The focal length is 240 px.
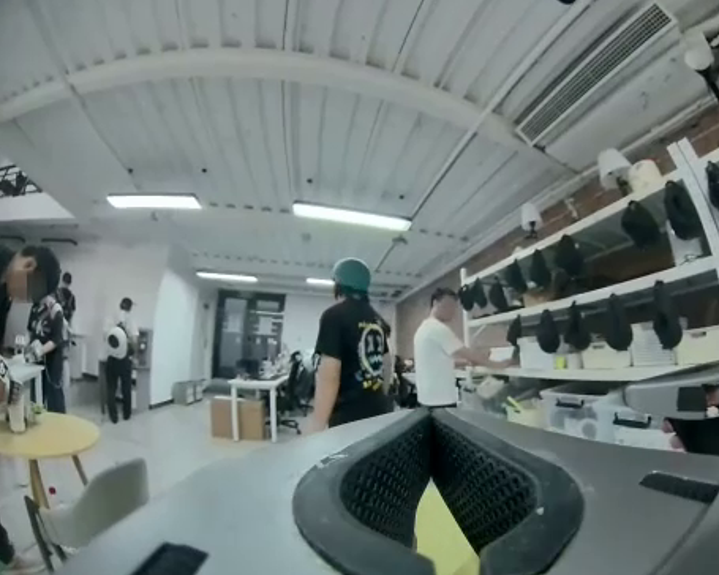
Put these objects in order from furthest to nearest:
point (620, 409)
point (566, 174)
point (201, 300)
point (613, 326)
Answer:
point (201, 300) → point (566, 174) → point (613, 326) → point (620, 409)

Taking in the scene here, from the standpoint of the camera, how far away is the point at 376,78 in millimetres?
1205

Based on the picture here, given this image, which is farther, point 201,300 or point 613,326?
point 201,300

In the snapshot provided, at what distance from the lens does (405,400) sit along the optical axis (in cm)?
342.4

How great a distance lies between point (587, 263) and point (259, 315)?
18.325 feet

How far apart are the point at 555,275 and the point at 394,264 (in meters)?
3.440

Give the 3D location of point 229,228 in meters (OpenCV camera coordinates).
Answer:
(-1.944, -0.863, 3.472)

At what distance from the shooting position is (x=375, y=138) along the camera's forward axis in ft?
5.998

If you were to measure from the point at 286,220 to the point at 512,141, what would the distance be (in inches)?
108.91

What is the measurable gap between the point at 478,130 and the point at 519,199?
53.31 inches

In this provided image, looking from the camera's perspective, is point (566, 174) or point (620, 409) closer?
point (620, 409)

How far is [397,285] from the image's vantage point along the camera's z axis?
515.7 cm

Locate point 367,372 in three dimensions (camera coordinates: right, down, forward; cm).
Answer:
(2.7, 38.8, 107.0)

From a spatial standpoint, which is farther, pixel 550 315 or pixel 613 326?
pixel 550 315

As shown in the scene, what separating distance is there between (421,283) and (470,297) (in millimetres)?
2652

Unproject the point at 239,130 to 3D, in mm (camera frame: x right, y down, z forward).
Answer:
(-1066, -1292, 1799)

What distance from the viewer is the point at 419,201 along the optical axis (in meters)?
2.528

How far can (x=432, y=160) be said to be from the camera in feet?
6.455

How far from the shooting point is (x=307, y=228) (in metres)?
3.410

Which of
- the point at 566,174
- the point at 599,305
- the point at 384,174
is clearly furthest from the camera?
the point at 384,174

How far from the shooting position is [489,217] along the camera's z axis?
2673 millimetres

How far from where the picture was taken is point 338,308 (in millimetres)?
1121

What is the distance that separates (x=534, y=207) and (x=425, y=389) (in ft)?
5.180
